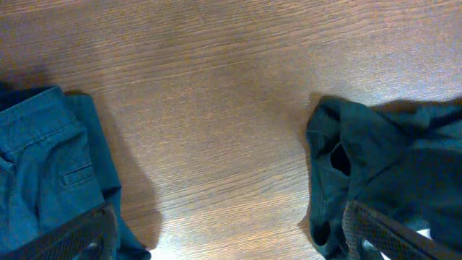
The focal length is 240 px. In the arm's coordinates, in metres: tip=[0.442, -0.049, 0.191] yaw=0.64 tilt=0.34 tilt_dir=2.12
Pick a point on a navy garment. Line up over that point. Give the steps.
Navy garment: pixel (36, 159)
Going straight down, the gripper lands at: (225, 138)
Error right in the picture ≈ -0.188 m
Error up in the picture ≈ -0.012 m
Picture right, in the arm's axes = (cos(yaw), sin(yaw)) = (cos(0.64), sin(0.64)) = (0.802, 0.597)
Picture up, in the arm's axes = (-sin(yaw), cos(yaw)) = (-0.597, 0.802)
Move = error right · picture right + error up · picture up = -0.188 · (0.802, 0.597) + (-0.012) · (-0.597, 0.802) = (-0.144, -0.122) m
Goal = tip + move = (0.442, -0.049) + (-0.144, -0.122) = (0.298, -0.171) m
Distance to move = √((-0.144)² + (-0.122)²) = 0.189 m
Already lined up (within 0.02 m)? 0.189 ≥ 0.02, so no
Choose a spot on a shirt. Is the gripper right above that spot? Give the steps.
Shirt: pixel (382, 159)
Going straight down, the gripper lands at: (225, 138)
Error right in the picture ≈ 0.202 m
Error up in the picture ≈ -0.027 m
Picture right, in the arm's axes = (cos(yaw), sin(yaw)) = (cos(0.64), sin(0.64)) = (0.802, 0.597)
Picture up, in the arm's axes = (-sin(yaw), cos(yaw)) = (-0.597, 0.802)
Move = error right · picture right + error up · picture up = 0.202 · (0.802, 0.597) + (-0.027) · (-0.597, 0.802) = (0.178, 0.099) m
Goal = tip + move = (0.442, -0.049) + (0.178, 0.099) = (0.620, 0.050) m
Distance to move = √(0.178² + 0.099²) = 0.204 m
Lined up (within 0.02 m)? 0.204 ≥ 0.02, so no
